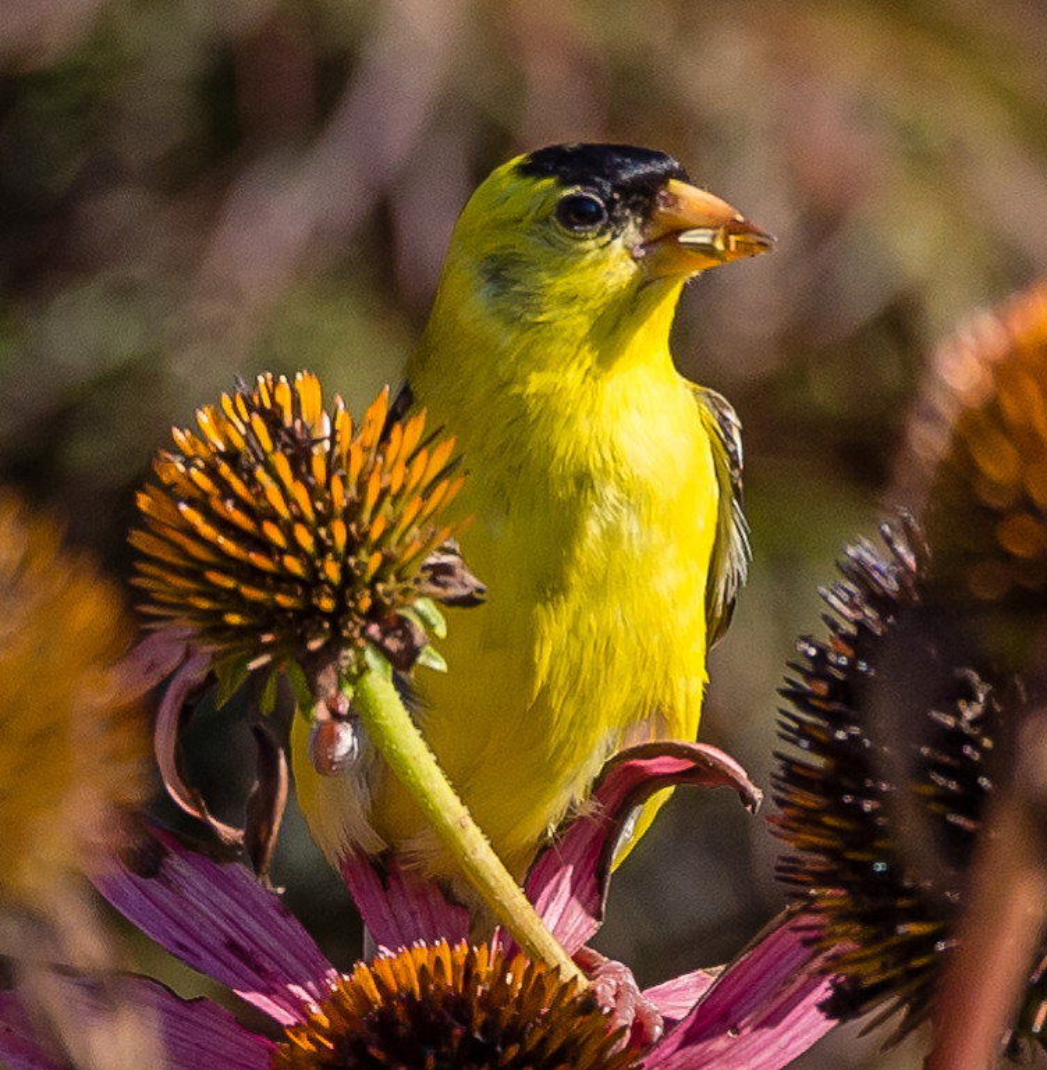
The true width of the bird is 0.05 metres.
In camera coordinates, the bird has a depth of 0.34 metres.
